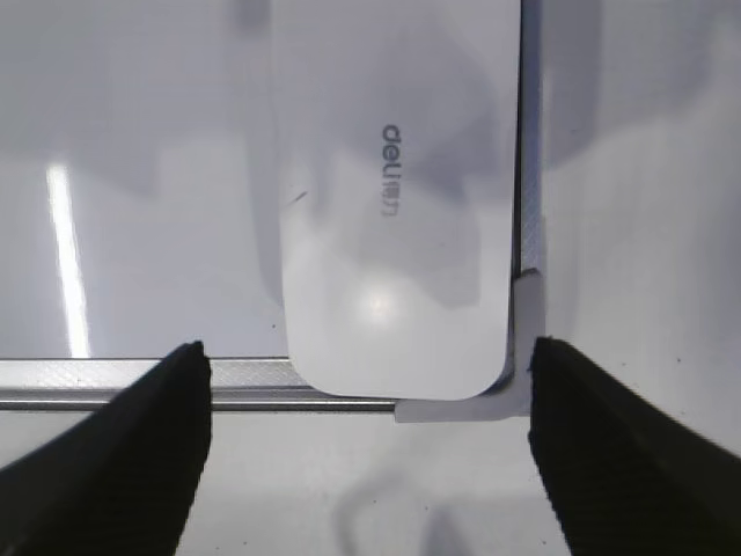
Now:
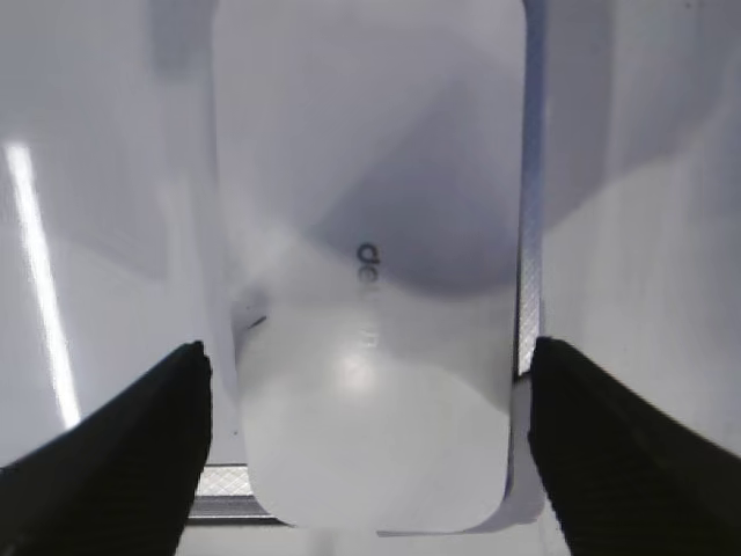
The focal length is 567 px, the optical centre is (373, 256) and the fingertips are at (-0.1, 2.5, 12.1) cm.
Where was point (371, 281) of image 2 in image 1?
[393, 159]
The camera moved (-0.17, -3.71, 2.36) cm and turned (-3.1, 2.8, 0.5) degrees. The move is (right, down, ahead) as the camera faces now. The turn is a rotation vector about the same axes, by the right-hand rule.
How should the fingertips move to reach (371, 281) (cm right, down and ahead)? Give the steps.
Same point in image 1: (393, 159)
Lens distortion: small
Without the rotation = (393, 159) rotated by (3.1, -2.8, -0.5) degrees = (364, 127)
Shift in y = 127 - 281 = -154 px
Pixels from centre = 127 - 256 = -129 px
Depth = (focal length × move down - pixels from centre × move ahead) / shift = (567 × (-3.71) - (-129) × 2.36) / (-154) = (-2103.57 - (-304.44)) / (-154) = -1799.13 / (-154) = 11.7 cm
Right of the camera = (x - centre x) × depth / focal length = (371 - 373) × 11.7 / 567 = 0.0 cm
Down from the camera = (y - centre y) × depth / focal length = (281 - 256) × 11.7 / 567 = 0.5 cm
From the fingertips = (right, down, depth) - fingertips = (0.0, 0.5, 11.7) - (-0.1, 2.5, 12.1) = (0.1, -2.0, -0.4) cm
If I closed now, would that point be between the fingertips? no
